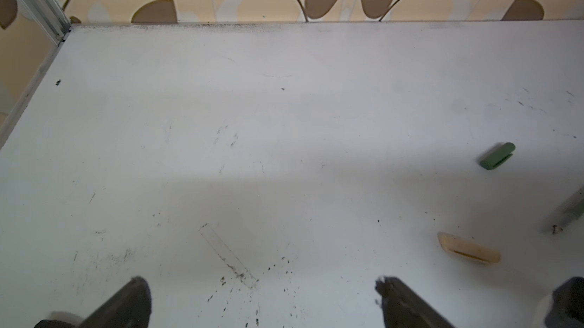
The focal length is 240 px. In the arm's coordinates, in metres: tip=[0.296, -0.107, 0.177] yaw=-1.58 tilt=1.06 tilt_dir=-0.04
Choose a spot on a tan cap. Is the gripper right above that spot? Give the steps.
Tan cap: at (468, 248)
Spot straight below the gripper: (256, 313)
Offset right in the image: about 0.234 m
Offset up in the image: about 0.055 m
Image right, in the arm's axes = (cos(yaw), sin(yaw)) = (cos(-1.58), sin(-1.58)) = (-0.009, -1.000)
Image up, in the arm's axes = (-sin(yaw), cos(yaw)) = (1.000, -0.009)
Move = offset right * image right + offset up * image up = 0.234 * (-0.009, -1.000) + 0.055 * (1.000, -0.009) = (0.053, -0.234) m
Goal = tip + move = (0.296, -0.107) + (0.053, -0.234) = (0.349, -0.341) m
Distance to move = sqrt(0.053^2 + (-0.234)^2) = 0.240 m
Lined up (within 0.02 m)? 0.240 >= 0.02, so no
